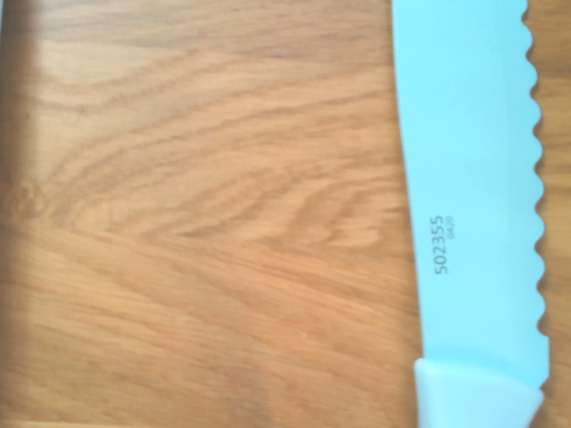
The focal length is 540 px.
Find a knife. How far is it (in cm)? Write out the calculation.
Pixel: (473, 205)
Endpoints: (412, 217), (535, 209)
Apparent size = sqrt((535 - 412)^2 + (217 - 209)^2) = 123 px
Real size ≈ 3.1 cm
Depth = focal length * real size / apparent size = 540 * 3.1 / 123 = 13.6 cm
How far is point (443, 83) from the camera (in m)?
0.14
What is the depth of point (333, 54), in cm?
14.2
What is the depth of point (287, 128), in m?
0.14
